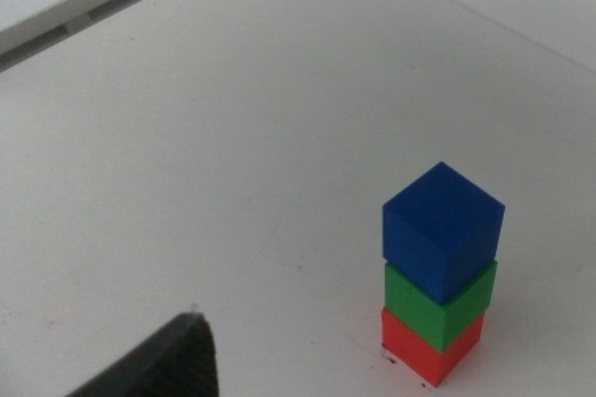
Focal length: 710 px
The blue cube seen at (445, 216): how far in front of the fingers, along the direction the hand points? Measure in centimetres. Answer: 24.9 cm in the pointing direction.
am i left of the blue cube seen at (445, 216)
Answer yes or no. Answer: Yes
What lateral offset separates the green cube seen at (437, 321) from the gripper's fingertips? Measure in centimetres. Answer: For the green cube seen at (437, 321): 1.7 cm to the right.
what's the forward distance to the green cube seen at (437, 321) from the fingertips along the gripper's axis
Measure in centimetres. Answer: 26.4 cm along the approach axis.
